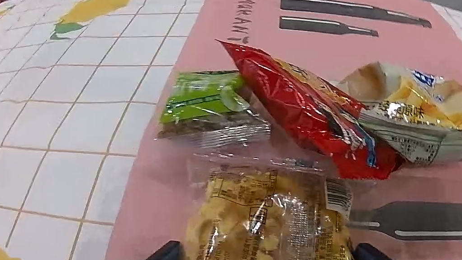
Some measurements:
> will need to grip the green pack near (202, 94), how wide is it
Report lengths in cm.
Best guess: 4.1 centimeters.
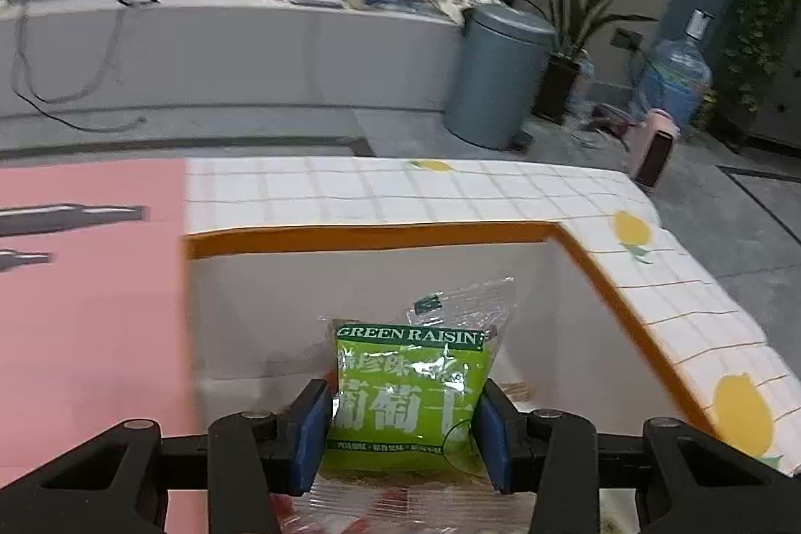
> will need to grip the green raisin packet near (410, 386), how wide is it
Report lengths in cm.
Best guess: 3.5 centimeters.
